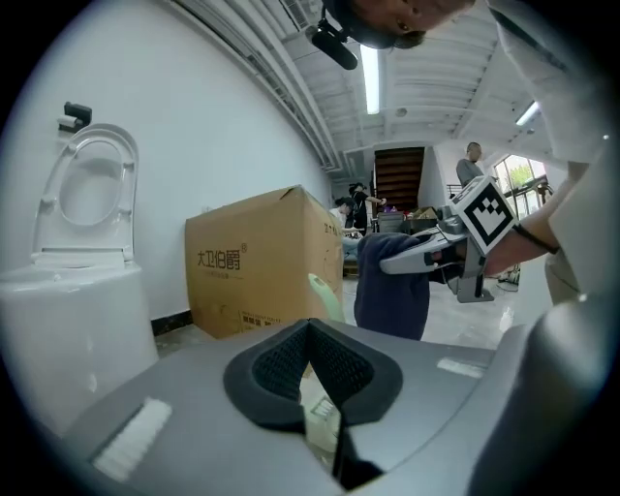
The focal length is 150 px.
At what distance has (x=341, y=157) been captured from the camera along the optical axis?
10.147 ft

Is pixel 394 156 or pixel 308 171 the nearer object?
pixel 308 171

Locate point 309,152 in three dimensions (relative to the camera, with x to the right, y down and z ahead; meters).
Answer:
(0.021, -1.893, 2.625)

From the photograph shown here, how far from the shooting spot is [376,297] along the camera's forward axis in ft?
0.66

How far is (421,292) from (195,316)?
1.05m

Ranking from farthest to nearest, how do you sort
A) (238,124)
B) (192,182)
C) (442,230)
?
(238,124), (192,182), (442,230)

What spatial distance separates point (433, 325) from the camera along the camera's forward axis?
585 mm

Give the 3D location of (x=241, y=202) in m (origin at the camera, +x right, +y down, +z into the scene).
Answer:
(-0.256, -0.170, 0.520)

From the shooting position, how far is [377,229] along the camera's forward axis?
9.451 feet

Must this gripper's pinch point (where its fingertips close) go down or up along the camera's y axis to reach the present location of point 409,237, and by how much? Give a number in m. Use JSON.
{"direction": "up", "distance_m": 0.067}

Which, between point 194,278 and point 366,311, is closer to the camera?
point 366,311

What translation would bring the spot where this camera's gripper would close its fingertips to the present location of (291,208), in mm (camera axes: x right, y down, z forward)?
(-61, -170, 324)

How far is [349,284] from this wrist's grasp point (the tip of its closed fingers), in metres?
1.68

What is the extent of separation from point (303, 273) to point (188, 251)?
0.72 m

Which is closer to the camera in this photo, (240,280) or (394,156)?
(240,280)

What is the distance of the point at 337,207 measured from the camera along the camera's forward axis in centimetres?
195.6

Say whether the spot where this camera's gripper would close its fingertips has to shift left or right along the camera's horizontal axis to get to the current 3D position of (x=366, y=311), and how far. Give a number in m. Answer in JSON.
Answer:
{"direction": "right", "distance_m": 0.084}

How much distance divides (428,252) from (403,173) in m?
4.24

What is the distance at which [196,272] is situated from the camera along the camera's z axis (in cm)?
65.2

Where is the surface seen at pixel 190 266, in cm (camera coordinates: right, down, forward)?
(-65.8, 11.1, 68.3)

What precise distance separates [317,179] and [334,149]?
2.401 ft

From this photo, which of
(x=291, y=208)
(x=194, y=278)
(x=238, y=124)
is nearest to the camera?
(x=291, y=208)

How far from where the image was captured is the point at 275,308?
17.90 inches

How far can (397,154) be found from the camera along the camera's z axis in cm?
284.1

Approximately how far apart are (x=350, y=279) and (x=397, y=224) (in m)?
1.62

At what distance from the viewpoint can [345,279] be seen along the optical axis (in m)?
1.97

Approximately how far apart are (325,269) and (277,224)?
238 millimetres
